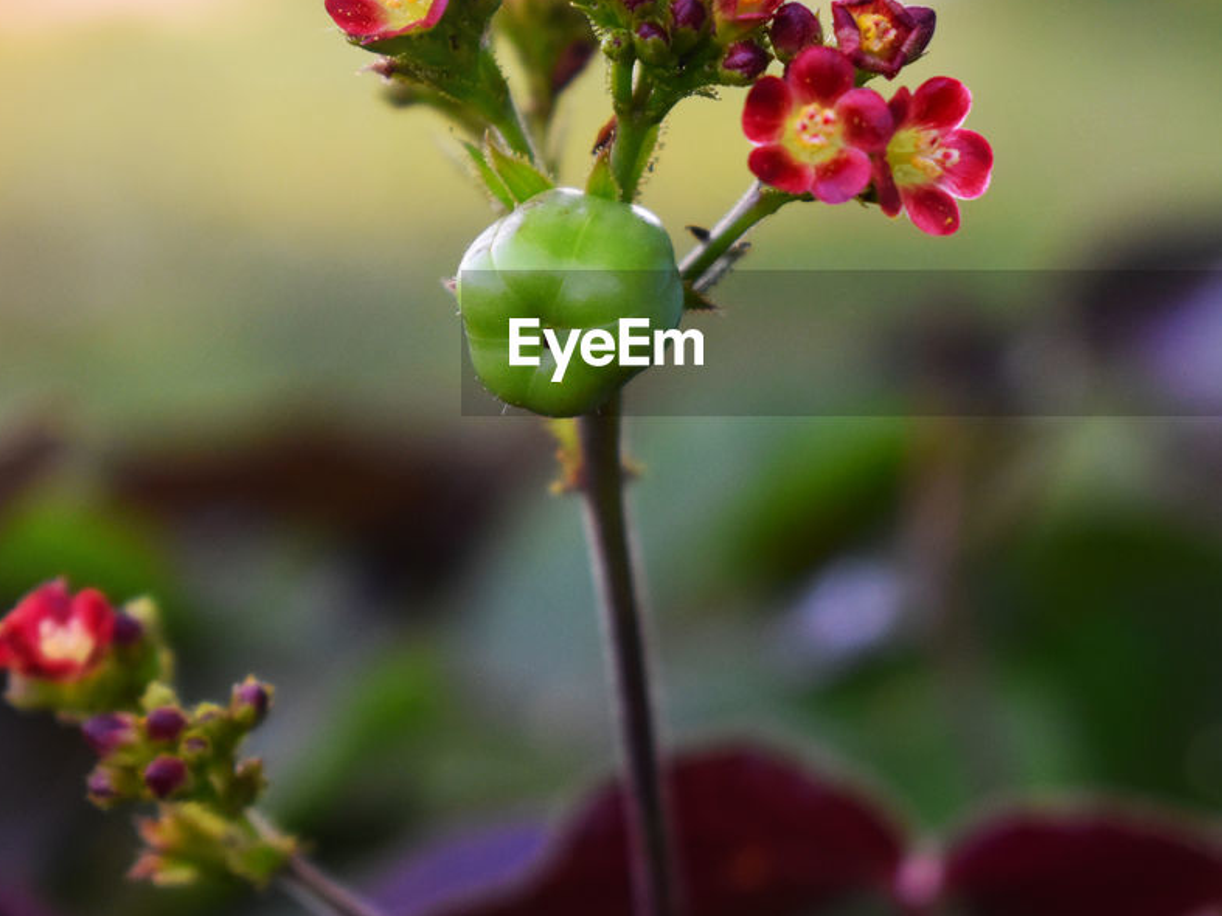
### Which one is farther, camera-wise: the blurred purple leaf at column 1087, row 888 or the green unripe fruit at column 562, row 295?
blurred purple leaf

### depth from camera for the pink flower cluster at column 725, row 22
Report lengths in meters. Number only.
0.115

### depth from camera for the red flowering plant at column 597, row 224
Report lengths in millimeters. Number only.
107

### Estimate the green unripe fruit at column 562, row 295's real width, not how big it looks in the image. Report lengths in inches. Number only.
0.4

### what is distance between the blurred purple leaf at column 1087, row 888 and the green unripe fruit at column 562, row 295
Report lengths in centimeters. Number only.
8.8

